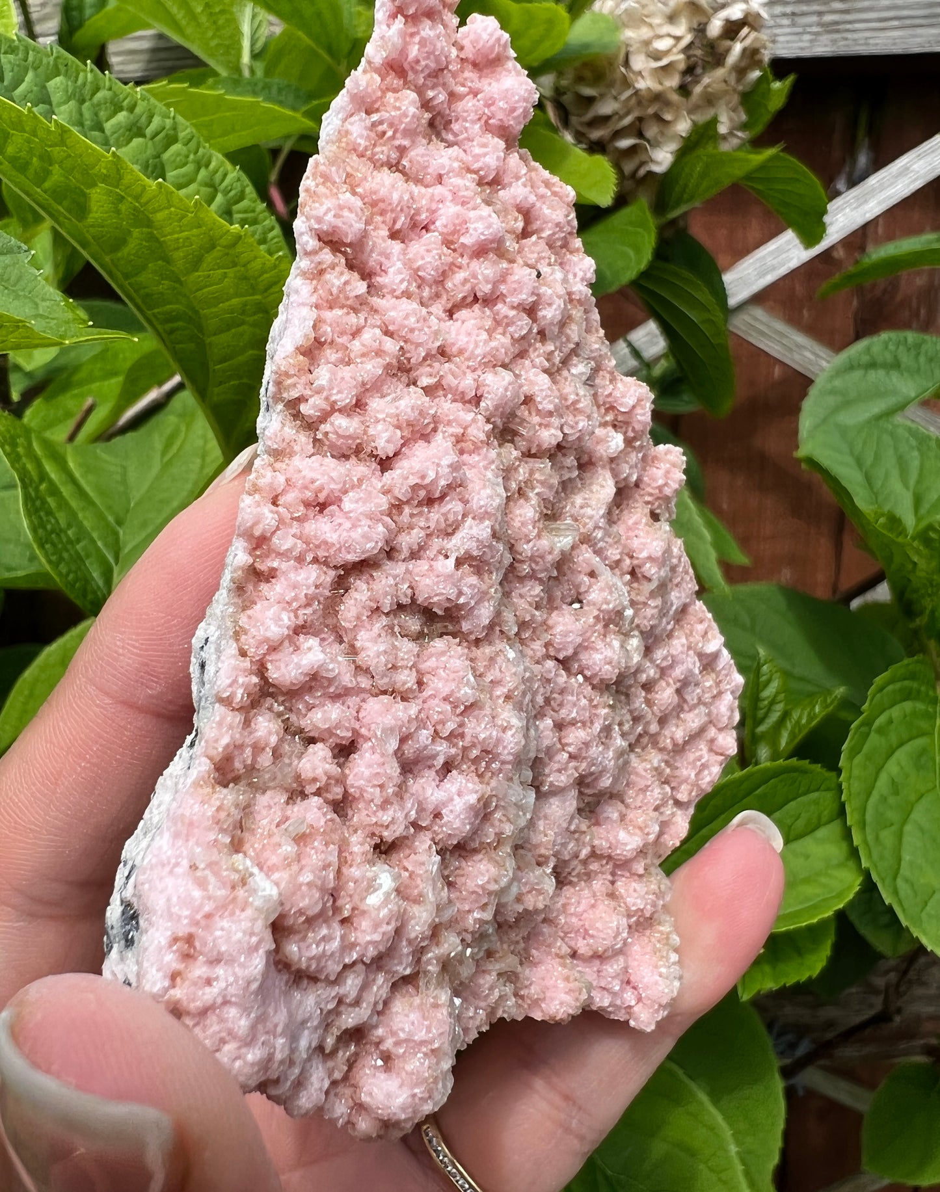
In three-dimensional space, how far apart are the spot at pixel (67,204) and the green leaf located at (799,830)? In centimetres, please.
31.2 cm.
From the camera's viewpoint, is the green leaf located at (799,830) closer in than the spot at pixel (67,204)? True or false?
False.
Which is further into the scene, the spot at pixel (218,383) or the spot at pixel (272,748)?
The spot at pixel (218,383).
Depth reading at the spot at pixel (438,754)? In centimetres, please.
34.8 cm.
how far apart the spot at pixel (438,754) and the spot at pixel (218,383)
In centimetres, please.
13.7 cm.
